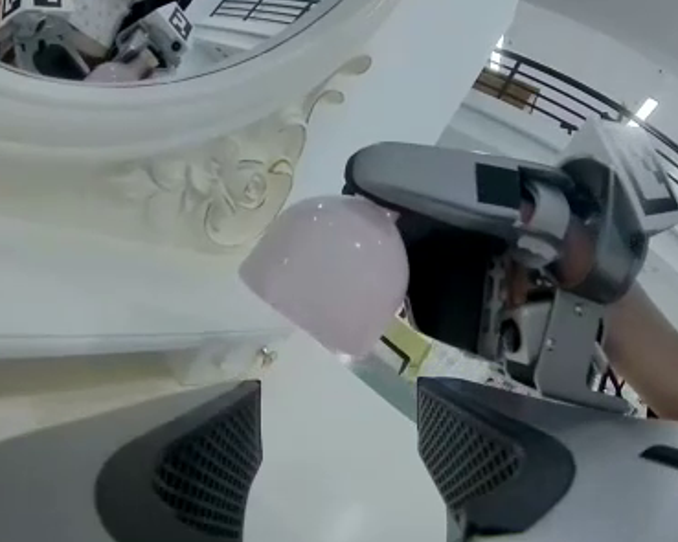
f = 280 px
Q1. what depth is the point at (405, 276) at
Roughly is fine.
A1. 0.12 meters

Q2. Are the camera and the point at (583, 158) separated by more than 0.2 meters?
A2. no

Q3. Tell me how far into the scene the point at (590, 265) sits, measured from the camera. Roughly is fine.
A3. 0.09 meters

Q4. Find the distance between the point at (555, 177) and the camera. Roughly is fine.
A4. 0.10 meters

